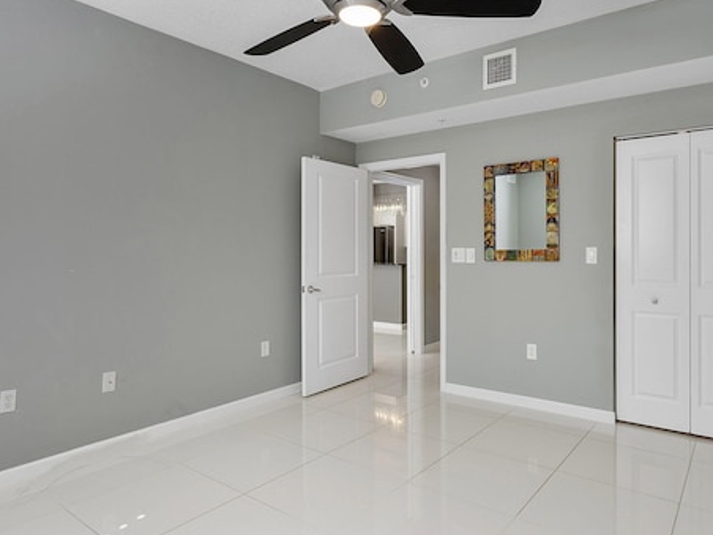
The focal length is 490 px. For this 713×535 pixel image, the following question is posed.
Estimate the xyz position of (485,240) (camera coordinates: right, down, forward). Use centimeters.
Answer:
(104, -22, 393)

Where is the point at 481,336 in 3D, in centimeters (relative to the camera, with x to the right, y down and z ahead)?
(102, 56, 398)

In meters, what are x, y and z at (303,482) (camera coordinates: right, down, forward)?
(-0.27, 1.11, 2.61)

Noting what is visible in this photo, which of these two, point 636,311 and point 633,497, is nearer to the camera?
point 633,497

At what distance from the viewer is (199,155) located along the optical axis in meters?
3.49

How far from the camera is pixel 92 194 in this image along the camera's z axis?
9.70 feet

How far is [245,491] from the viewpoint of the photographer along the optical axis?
2.52m

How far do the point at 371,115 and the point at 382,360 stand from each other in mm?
2654

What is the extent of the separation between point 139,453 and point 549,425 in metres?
2.63

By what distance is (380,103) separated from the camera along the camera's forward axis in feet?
12.9

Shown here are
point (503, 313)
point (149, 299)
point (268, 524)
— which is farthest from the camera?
point (503, 313)

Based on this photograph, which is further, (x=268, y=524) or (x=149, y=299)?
(x=149, y=299)

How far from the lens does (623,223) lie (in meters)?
3.27

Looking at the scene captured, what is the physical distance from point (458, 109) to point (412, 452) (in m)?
2.37

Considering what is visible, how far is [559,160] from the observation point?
11.6 feet

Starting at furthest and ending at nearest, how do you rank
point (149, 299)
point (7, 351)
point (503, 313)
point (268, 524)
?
point (503, 313) → point (149, 299) → point (7, 351) → point (268, 524)

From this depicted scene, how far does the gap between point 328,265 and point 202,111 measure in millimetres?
1572

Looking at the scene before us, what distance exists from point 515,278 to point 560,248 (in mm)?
420

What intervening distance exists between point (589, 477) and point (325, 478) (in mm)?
1388

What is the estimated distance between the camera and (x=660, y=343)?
3.18m

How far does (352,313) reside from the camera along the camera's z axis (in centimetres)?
451

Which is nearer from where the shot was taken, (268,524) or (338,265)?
(268,524)

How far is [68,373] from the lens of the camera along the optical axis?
289 centimetres
